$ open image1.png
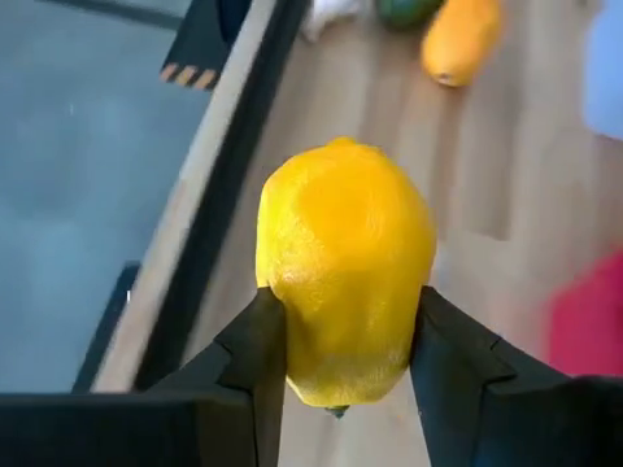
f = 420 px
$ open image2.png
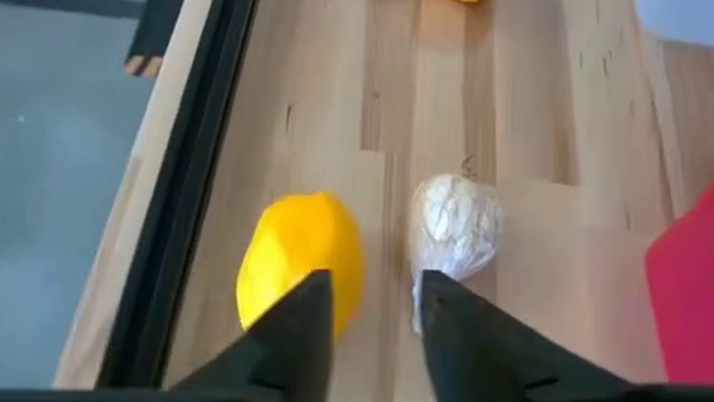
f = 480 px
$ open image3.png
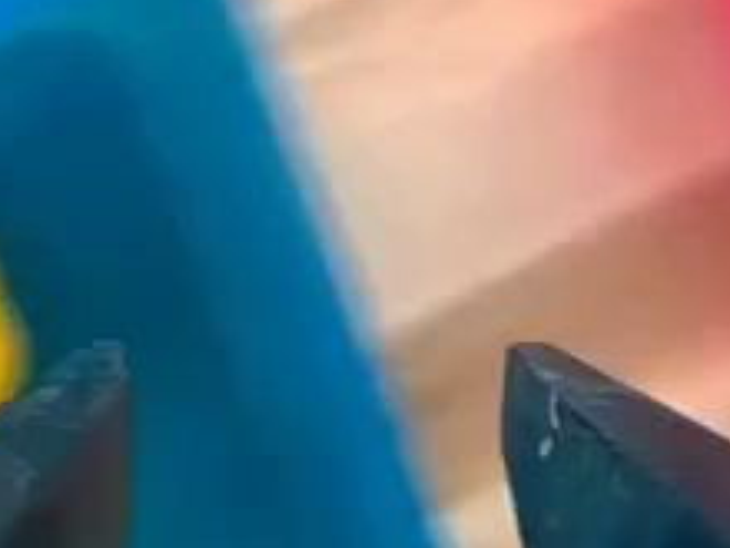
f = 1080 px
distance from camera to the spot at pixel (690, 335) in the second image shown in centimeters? 19.4cm
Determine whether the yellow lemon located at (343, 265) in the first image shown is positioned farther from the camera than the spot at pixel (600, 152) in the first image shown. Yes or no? No
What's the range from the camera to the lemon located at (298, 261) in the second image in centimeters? 17.6cm
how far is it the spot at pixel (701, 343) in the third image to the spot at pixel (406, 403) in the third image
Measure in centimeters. 7.6cm
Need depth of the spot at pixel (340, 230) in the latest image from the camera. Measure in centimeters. 23.5cm
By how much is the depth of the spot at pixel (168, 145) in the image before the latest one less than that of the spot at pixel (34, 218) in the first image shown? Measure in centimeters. 94.3cm
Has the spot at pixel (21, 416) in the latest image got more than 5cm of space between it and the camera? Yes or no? Yes
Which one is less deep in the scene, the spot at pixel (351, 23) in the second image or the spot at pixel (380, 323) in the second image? The spot at pixel (380, 323) in the second image
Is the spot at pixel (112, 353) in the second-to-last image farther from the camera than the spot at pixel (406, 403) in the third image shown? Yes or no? No
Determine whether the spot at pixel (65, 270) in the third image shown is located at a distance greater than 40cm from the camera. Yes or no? No
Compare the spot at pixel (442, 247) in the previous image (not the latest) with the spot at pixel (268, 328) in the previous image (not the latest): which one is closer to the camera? The spot at pixel (268, 328) in the previous image (not the latest)
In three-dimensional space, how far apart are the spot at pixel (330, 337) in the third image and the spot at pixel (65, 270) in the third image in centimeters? 6.8cm
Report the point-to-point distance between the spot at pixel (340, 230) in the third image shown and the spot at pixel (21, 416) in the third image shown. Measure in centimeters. 15.5cm
